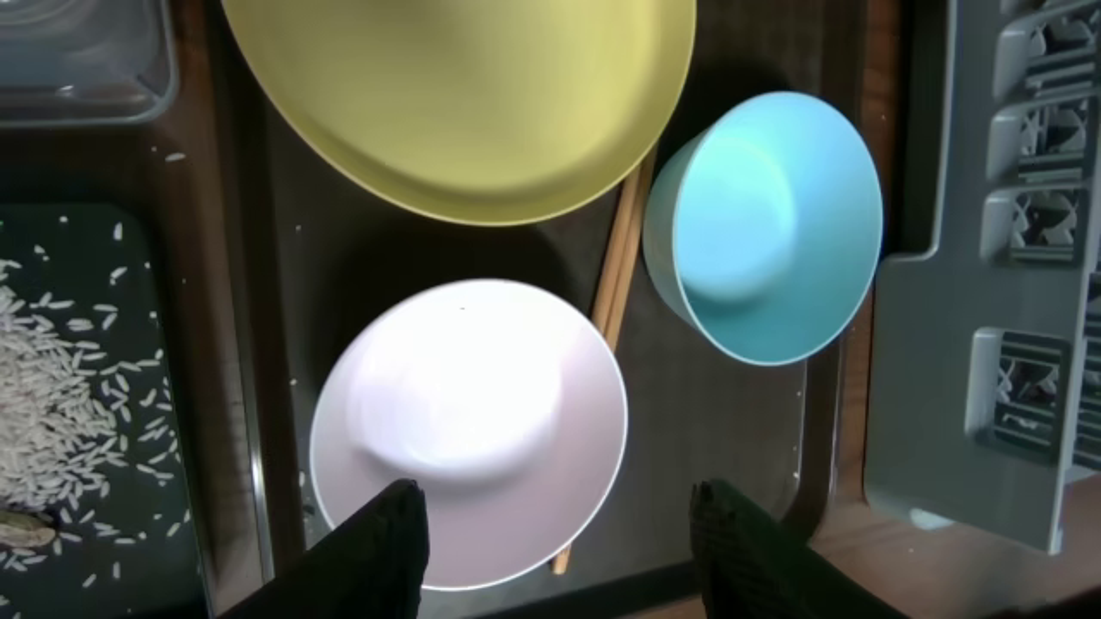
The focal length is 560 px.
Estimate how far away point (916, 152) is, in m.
0.32
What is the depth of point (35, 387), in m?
0.19
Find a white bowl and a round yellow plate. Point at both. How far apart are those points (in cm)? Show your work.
White bowl: at (472, 404), depth ≈ 24.9 cm
Round yellow plate: at (484, 105), depth ≈ 23.5 cm
Offset in the image plane ≈ 12.8 cm
Depth offset = 24.9 - 23.5 = 1.4 cm
Distance = sqrt(offset in the image plane^2 + depth offset^2) = sqrt(12.8^2 + 1.4^2) = 12.9 cm
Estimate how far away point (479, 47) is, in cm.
23.1
